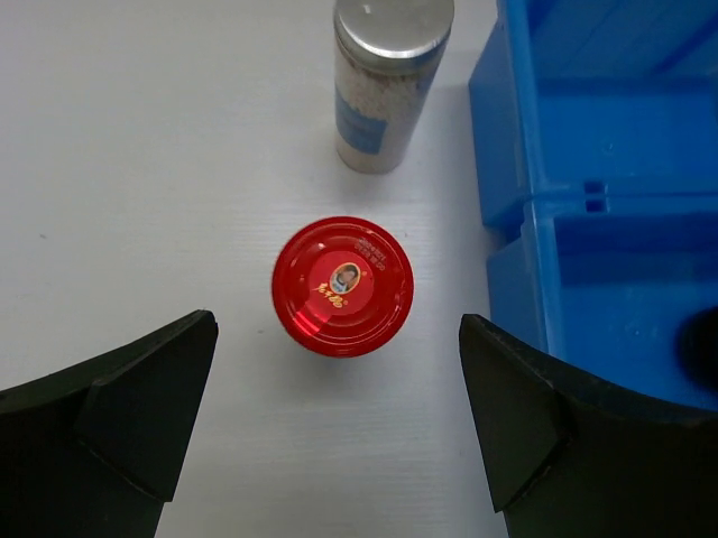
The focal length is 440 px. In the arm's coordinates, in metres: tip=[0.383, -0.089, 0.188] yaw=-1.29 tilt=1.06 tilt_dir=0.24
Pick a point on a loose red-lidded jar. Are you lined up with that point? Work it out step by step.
Loose red-lidded jar: pixel (343, 285)
Spot straight below the gripper: (331, 329)
Gap right in the image: about 0.006 m
Gap up in the image: about 0.020 m
Image right, in the arm's axes = (cos(yaw), sin(yaw)) = (cos(-1.29), sin(-1.29)) = (0.277, -0.961)
Image up, in the arm's axes = (-sin(yaw), cos(yaw)) = (0.961, 0.277)
Move = gap right * image right + gap up * image up = 0.006 * (0.277, -0.961) + 0.020 * (0.961, 0.277) = (0.021, 0.000) m
Target = tip + move = (0.383, -0.089) + (0.021, 0.000) = (0.404, -0.089) m
Distance to move = sqrt(0.021^2 + 0.000^2) = 0.021 m
Lined up (within 0.02 m)? 0.021 >= 0.02, so no
